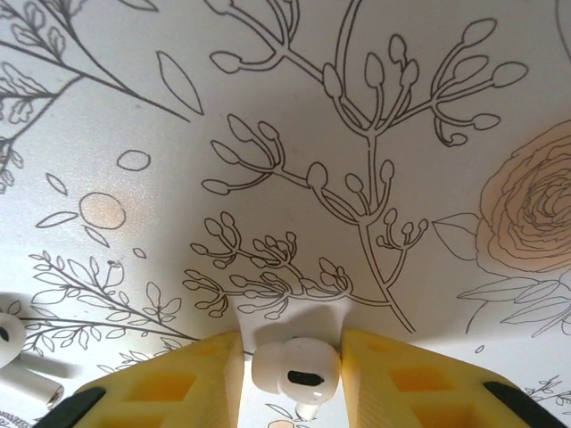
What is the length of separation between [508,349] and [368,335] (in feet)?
0.152

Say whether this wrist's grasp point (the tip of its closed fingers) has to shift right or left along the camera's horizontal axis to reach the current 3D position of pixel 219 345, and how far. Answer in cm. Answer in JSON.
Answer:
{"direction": "left", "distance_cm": 1.7}

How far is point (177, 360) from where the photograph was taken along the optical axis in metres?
0.074

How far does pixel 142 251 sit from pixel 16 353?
0.040 meters

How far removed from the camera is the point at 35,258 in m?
0.075

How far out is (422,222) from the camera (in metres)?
0.075

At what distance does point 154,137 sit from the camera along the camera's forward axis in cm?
6.3

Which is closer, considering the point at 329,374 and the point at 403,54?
the point at 403,54

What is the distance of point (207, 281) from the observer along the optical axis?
8.1 centimetres

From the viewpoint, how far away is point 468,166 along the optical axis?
69 millimetres

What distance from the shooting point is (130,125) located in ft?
0.202

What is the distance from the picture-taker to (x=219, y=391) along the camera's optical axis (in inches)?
2.62

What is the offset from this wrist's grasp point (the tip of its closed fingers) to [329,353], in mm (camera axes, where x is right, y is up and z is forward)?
(9, 0, -5)

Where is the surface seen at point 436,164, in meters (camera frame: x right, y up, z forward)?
(0.029, 0.010, 0.068)

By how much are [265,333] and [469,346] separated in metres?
0.057

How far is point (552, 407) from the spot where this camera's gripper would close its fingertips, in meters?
0.094

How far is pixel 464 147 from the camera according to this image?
0.218 feet

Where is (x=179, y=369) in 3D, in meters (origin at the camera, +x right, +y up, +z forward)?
(-0.022, -0.032, 0.071)

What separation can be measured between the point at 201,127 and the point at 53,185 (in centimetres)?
3.2

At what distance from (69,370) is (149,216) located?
58mm

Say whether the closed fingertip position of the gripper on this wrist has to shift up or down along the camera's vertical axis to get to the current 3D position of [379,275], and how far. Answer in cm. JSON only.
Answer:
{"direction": "up", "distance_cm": 2.1}

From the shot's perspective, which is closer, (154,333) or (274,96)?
(274,96)

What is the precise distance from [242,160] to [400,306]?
0.054m

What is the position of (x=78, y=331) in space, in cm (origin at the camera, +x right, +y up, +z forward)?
(-5.3, -3.0, 8.7)
